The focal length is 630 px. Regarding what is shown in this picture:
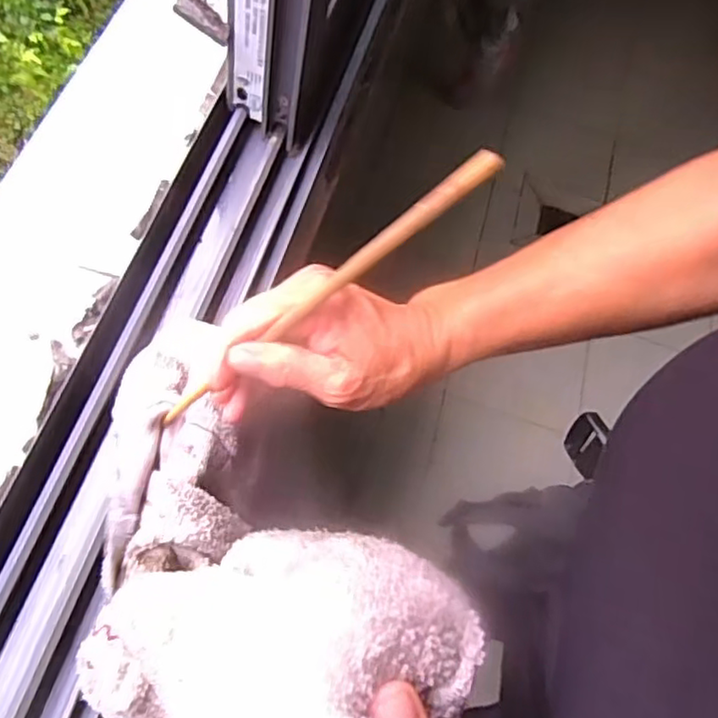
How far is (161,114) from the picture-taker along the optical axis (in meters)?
0.46

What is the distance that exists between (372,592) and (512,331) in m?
0.20

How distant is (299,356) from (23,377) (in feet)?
0.58

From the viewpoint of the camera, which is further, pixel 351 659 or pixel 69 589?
pixel 69 589

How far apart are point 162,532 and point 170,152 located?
10.32 inches

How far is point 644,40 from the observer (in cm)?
190.1

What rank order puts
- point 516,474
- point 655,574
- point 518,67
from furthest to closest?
point 518,67 > point 516,474 > point 655,574

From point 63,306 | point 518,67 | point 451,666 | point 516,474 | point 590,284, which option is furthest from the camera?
point 518,67

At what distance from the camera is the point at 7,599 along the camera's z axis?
32.2 cm

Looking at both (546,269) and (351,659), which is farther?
(546,269)

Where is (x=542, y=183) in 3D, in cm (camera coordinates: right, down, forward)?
(49.1, -47.0, 168.5)

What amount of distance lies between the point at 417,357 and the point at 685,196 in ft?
0.52

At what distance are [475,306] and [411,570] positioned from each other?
173 millimetres

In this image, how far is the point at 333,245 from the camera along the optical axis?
1655 mm

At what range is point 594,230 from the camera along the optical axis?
13.05 inches

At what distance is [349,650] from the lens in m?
0.16

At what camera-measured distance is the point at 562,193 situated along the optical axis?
170.0 cm

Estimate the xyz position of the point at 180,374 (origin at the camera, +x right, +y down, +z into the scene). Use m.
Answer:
(-0.104, 0.009, 0.368)

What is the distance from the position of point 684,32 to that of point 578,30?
0.36 metres

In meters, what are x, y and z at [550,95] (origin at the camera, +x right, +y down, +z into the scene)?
(0.572, -0.786, 1.877)

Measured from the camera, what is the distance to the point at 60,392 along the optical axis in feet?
1.17

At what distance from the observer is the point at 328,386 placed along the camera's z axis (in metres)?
0.31

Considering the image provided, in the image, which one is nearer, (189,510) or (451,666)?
(451,666)
